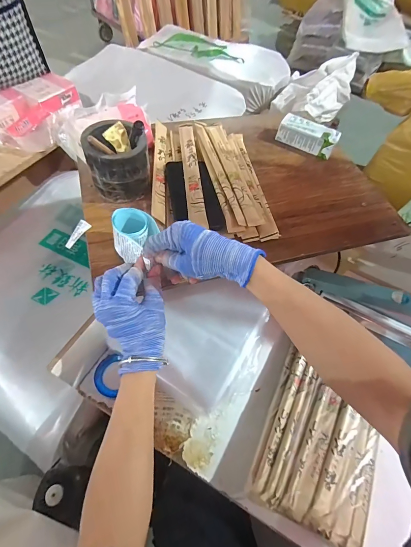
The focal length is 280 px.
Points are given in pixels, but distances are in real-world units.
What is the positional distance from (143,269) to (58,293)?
0.449 metres

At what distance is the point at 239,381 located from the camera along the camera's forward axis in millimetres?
446

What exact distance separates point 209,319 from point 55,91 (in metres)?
0.850

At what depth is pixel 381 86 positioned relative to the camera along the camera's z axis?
1268 millimetres

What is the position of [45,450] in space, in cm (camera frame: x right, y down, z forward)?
(-31.8, 35.1, 56.0)

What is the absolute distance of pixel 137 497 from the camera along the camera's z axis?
11.37 inches

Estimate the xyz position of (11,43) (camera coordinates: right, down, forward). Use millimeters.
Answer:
(-536, -637, 780)

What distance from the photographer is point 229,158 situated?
21.25 inches

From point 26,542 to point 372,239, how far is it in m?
0.669

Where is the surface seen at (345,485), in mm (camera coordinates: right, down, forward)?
(187, 284, 378)

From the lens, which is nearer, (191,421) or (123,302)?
(123,302)

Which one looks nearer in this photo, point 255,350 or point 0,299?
point 255,350

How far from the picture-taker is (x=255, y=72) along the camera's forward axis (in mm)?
1502

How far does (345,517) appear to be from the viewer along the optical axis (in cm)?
36.5

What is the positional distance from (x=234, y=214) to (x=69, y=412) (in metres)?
0.504

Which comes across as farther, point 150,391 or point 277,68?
point 277,68

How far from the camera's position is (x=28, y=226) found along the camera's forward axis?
2.577 ft

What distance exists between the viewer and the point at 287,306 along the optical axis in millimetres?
293

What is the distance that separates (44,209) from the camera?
0.831 m

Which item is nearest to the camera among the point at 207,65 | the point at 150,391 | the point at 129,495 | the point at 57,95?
the point at 129,495

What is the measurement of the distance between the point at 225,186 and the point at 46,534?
580mm

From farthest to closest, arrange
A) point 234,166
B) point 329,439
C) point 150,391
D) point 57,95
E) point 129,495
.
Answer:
1. point 57,95
2. point 234,166
3. point 329,439
4. point 150,391
5. point 129,495

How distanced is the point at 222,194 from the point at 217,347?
10.12 inches
